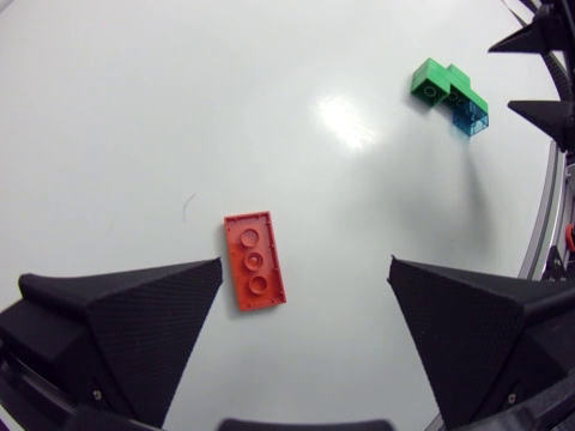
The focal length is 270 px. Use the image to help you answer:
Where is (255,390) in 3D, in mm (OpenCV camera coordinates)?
(-25, 132, 173)

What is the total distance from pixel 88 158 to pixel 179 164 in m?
0.082

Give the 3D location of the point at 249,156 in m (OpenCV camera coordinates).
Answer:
(-0.029, -0.044, 0.200)

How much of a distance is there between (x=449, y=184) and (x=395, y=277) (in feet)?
0.600

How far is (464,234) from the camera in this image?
0.762ft

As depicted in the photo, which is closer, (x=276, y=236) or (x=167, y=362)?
(x=167, y=362)

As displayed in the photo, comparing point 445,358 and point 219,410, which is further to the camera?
point 219,410

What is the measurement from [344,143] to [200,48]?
15.8 cm

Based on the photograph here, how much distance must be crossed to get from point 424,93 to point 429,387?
0.304m

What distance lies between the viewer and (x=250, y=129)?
0.669ft

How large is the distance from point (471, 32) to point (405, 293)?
49.6 centimetres

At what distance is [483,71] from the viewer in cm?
29.6

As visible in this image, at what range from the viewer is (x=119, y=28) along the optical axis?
192 mm

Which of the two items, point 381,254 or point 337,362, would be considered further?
point 381,254

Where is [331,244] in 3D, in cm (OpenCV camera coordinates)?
(3.3, 2.2, 20.3)

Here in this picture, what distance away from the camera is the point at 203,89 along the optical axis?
0.201 m

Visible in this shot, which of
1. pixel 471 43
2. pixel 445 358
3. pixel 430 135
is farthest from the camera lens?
pixel 471 43

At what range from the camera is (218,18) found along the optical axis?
21.5cm

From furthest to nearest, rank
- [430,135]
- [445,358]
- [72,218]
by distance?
[430,135] > [72,218] > [445,358]

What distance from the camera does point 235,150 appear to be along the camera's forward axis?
0.199 meters

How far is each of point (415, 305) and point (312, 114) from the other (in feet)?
0.580

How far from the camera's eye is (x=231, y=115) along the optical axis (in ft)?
0.664

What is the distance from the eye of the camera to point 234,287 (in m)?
0.183
